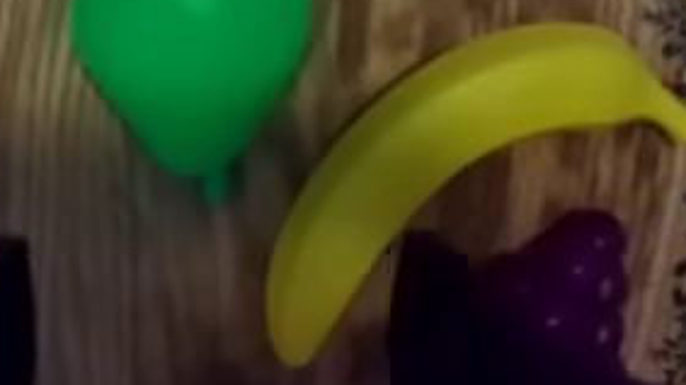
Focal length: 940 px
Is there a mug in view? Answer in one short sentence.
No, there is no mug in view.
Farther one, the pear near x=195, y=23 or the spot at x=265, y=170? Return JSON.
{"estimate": "spot at x=265, y=170"}
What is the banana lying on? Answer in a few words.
a wood-grain surface
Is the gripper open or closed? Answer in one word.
open
